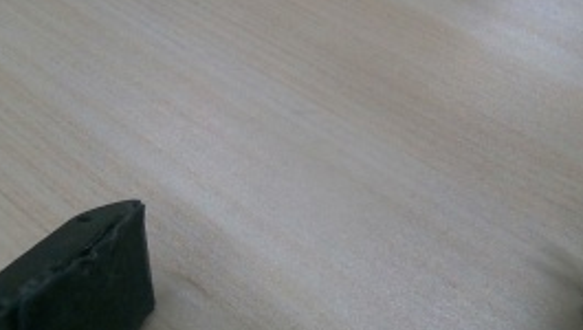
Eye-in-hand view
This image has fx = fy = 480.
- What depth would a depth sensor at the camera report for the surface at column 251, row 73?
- 13.0 cm
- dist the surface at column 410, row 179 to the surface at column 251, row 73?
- 5.1 cm
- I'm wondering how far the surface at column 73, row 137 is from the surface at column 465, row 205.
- 9.6 cm
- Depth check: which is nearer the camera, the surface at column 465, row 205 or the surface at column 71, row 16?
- the surface at column 465, row 205
